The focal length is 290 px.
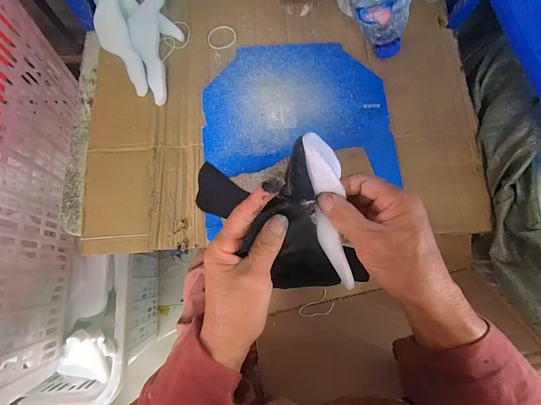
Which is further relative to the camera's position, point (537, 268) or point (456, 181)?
point (456, 181)

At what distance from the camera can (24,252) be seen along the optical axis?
503 millimetres

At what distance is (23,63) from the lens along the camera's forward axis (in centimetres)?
50.5

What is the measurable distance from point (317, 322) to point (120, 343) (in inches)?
18.06

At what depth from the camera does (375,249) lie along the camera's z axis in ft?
0.765

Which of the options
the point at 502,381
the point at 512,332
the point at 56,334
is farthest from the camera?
the point at 56,334

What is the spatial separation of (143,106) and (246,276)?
0.366 metres

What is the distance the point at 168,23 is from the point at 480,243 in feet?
2.102

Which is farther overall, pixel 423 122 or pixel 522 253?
pixel 423 122

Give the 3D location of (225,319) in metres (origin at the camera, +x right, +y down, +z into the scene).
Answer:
(-0.035, 0.093, 0.230)

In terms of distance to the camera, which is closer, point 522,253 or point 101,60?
point 522,253

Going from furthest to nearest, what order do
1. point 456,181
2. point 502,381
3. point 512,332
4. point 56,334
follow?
point 56,334
point 456,181
point 512,332
point 502,381

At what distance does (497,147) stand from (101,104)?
624 millimetres

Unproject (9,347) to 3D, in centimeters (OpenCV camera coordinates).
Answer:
(-42.2, 23.5, 47.1)

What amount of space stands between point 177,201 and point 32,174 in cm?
30.2

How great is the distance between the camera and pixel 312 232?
271mm

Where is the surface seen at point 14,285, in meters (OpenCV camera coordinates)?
(-0.423, 0.137, 0.481)

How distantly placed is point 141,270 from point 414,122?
75.5cm

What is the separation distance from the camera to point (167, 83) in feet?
1.577

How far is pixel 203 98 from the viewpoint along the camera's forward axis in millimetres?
469

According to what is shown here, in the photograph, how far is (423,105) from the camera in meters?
0.486

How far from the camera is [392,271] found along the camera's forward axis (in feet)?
0.752

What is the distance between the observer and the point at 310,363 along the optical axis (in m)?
0.382
